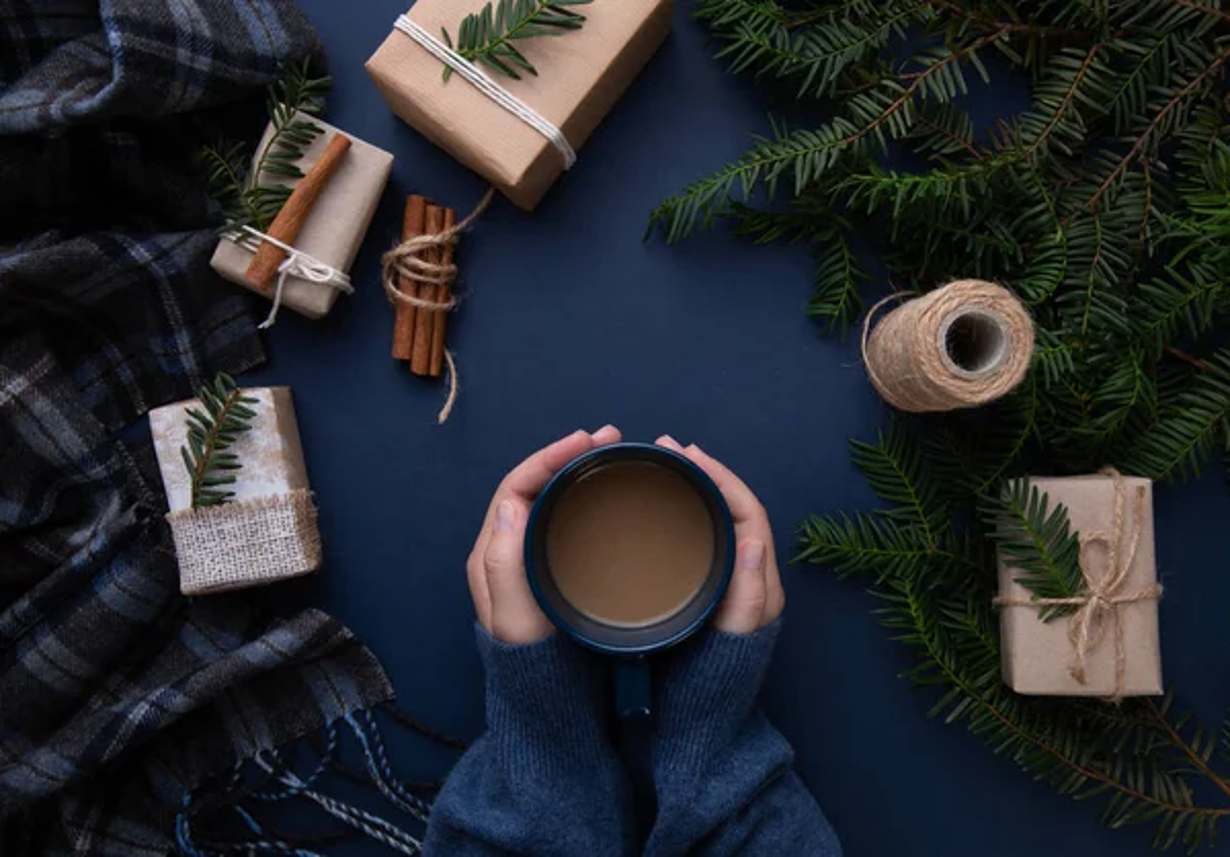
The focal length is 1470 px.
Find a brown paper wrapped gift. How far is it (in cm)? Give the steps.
Location: (1097, 607)
Edges: (1069, 696), (1118, 474)
Apparent span = √((1118 - 1069)² + (696 - 474)²) = 227 px
Actual span ≈ 10.4 cm
Distance from the camera = focal length × actual span / apparent span = 1470 × 10.4 / 227 = 67.3 cm
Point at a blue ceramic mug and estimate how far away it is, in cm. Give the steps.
Location: (624, 634)
Edges: (628, 443), (632, 716)
Apparent span = √((632 - 628)² + (716 - 443)²) = 273 px
Actual span ≈ 12.0 cm
Distance from the camera = focal length × actual span / apparent span = 1470 × 12.0 / 273 = 64.6 cm
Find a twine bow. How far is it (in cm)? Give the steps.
Location: (1101, 587)
Edges: (1079, 681), (1122, 474)
Apparent span = √((1122 - 1079)² + (681 - 474)²) = 211 px
Actual span ≈ 9.6 cm
Distance from the camera = focal length × actual span / apparent span = 1470 × 9.6 / 211 = 66.9 cm
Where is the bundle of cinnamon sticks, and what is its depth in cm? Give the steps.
Location: (425, 320)
Edges: (419, 374), (429, 201)
Apparent span = √((429 - 419)² + (374 - 201)²) = 173 px
Actual span ≈ 8.5 cm
Distance from the camera = focal length × actual span / apparent span = 1470 × 8.5 / 173 = 72.2 cm
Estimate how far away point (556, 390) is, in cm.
73.9
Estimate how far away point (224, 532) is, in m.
0.695
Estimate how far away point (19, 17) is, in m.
0.690
